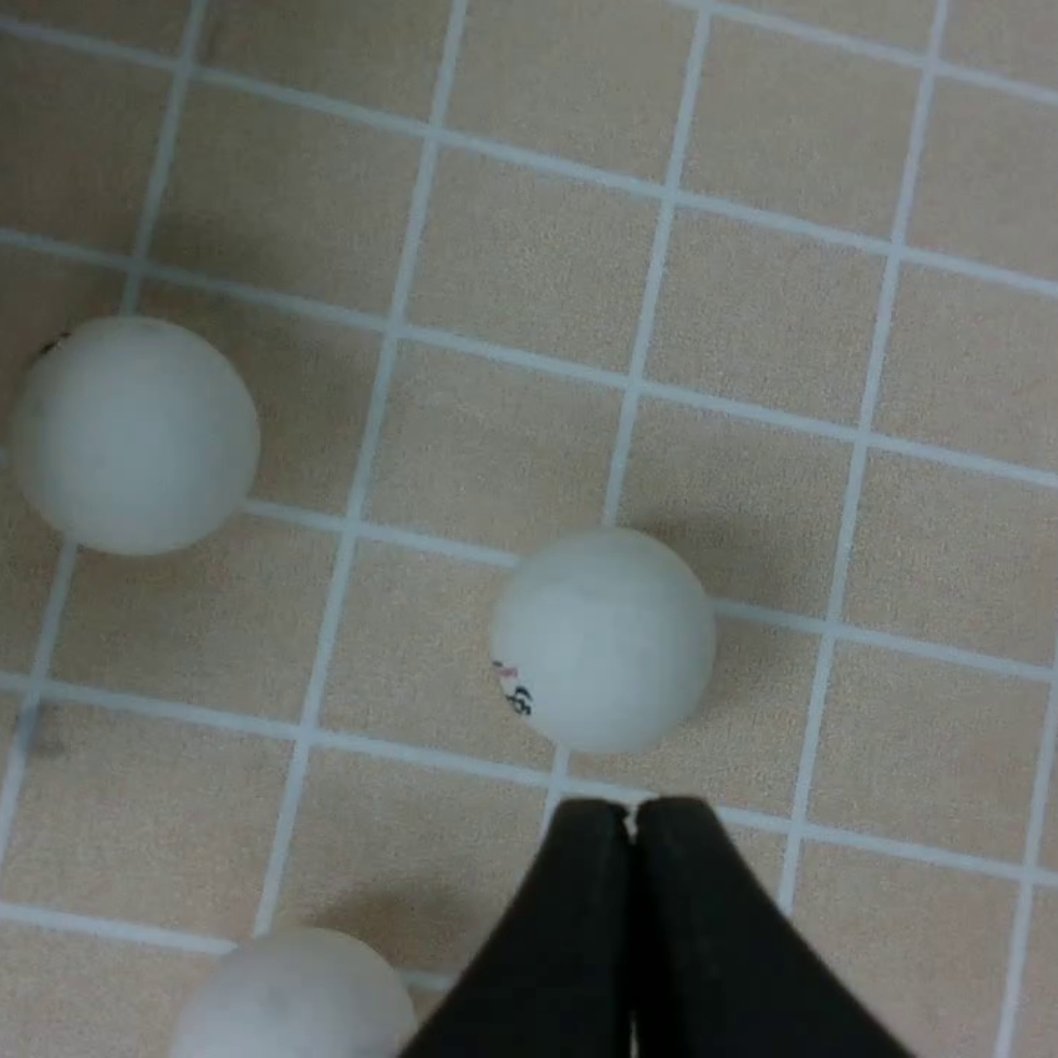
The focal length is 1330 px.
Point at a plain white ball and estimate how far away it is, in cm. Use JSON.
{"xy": [301, 996], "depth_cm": 21.3}
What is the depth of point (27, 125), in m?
0.246
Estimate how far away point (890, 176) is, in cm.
27.2
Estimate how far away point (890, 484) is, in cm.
26.6
